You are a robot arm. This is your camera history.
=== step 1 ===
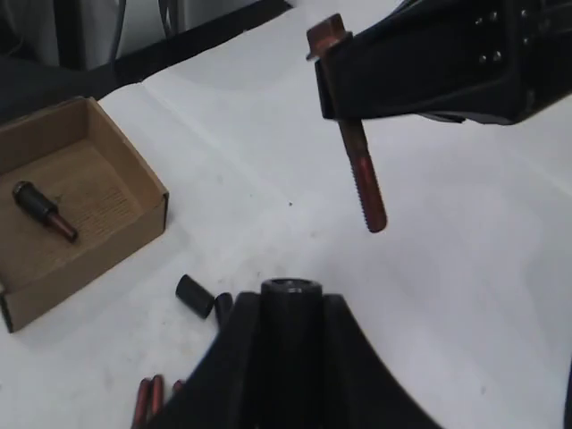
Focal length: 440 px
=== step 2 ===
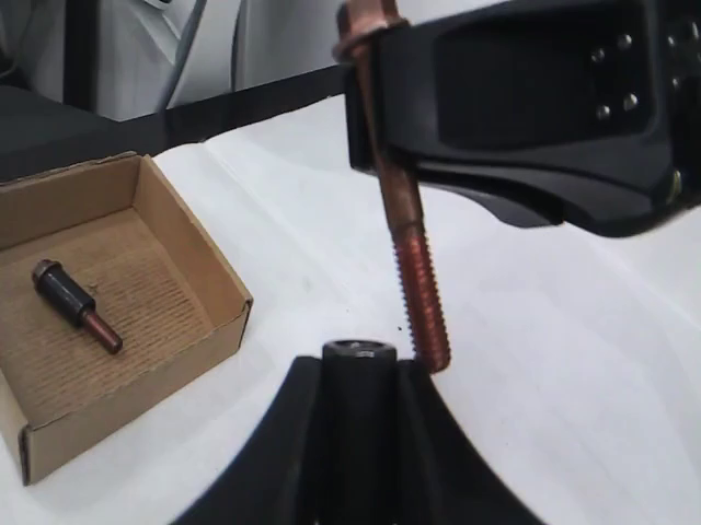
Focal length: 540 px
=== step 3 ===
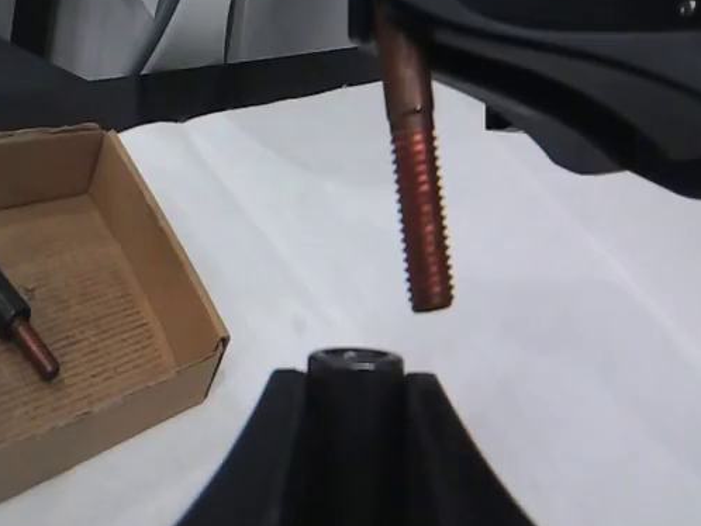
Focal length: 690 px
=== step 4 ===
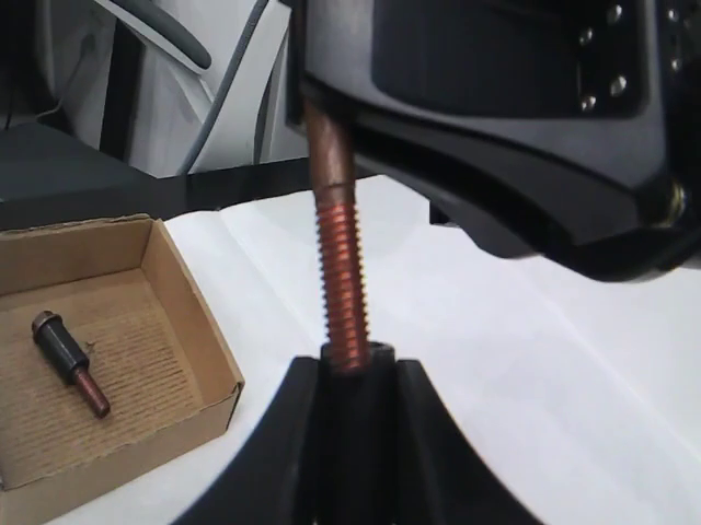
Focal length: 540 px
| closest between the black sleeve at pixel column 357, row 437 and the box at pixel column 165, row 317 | the black sleeve |
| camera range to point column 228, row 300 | 45.2cm |
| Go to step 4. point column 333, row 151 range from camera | 11.1cm |
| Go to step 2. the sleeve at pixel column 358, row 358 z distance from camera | 10.1cm |
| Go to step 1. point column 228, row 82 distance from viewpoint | 62.7cm |
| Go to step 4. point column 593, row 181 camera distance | 10.7cm |
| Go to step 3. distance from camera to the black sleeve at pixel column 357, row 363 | 10.5cm |
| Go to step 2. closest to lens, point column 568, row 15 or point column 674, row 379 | point column 568, row 15 |
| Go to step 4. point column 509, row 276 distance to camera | 64.1cm |
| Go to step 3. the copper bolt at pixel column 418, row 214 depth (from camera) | 12.3cm |
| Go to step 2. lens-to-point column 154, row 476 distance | 30.9cm |
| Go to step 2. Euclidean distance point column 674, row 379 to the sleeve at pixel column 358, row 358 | 49.2cm |
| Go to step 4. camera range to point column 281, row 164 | 66.6cm |
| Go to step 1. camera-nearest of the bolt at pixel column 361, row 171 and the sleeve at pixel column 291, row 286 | the sleeve |
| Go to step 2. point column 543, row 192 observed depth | 14.7cm |
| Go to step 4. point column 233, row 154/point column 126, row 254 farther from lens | point column 233, row 154 |
